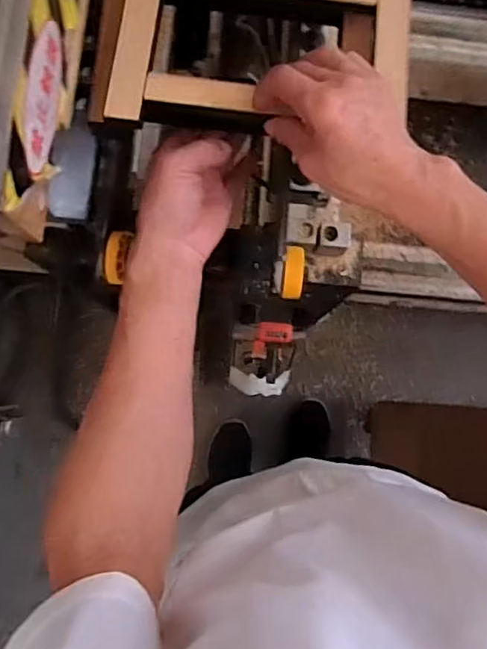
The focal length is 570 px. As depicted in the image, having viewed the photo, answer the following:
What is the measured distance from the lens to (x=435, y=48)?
135.1 cm

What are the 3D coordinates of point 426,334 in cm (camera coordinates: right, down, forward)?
(50.7, 2.6, 154.6)

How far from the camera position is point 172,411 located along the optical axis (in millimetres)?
436

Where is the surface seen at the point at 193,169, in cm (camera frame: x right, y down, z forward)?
(-4.0, -12.5, 45.7)

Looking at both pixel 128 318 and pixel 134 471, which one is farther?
pixel 128 318

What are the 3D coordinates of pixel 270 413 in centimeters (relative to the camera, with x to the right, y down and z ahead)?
(7.4, 23.2, 150.0)

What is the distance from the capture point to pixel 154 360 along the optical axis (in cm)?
43.7

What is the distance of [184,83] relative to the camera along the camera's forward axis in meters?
0.46

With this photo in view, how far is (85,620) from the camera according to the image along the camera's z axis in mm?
305

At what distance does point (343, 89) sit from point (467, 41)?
4.050 ft

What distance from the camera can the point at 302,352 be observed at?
153.5 cm

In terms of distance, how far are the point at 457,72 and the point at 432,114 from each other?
21.1 centimetres

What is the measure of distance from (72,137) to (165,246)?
5.96 inches

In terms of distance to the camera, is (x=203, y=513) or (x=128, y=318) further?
(x=203, y=513)

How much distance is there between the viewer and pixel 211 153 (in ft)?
1.54

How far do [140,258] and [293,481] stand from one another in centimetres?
24.3

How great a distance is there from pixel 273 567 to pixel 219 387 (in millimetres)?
1121

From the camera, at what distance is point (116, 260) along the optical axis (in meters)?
0.50

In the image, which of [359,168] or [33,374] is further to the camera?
[33,374]

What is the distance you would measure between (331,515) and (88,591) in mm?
169

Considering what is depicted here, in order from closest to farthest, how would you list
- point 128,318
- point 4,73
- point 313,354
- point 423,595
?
point 423,595 < point 4,73 < point 128,318 < point 313,354

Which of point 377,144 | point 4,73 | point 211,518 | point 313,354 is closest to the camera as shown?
point 4,73

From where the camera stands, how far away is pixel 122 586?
331 mm
